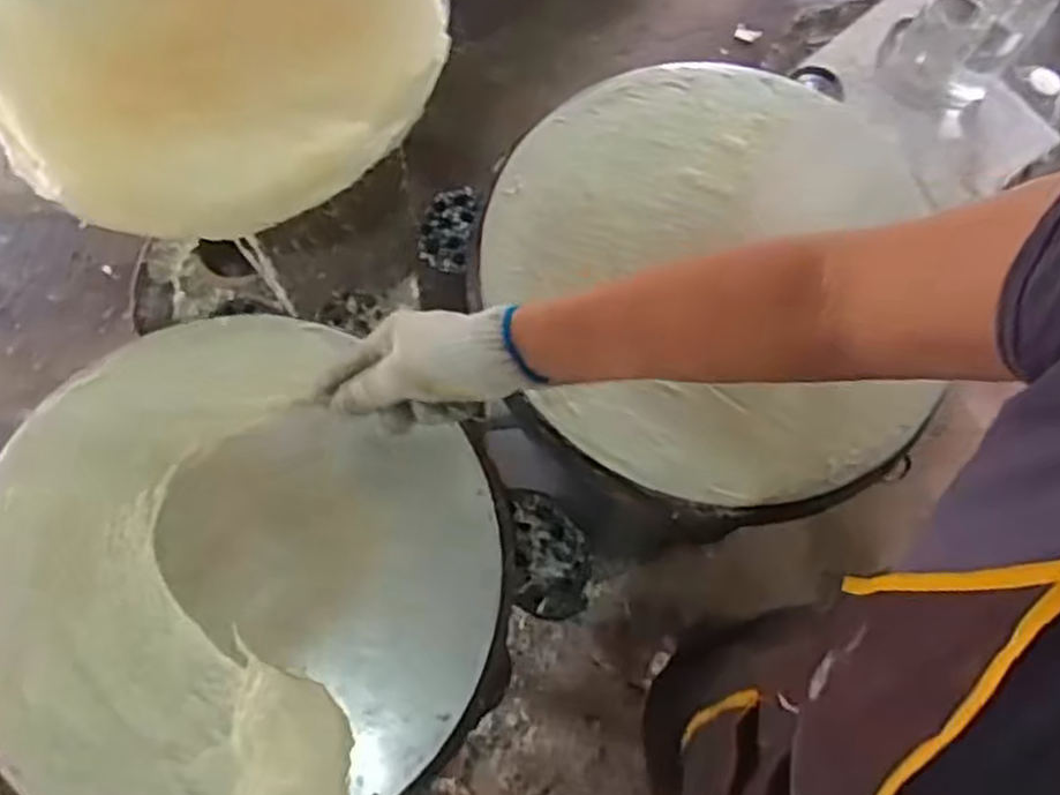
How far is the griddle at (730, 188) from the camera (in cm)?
68.5
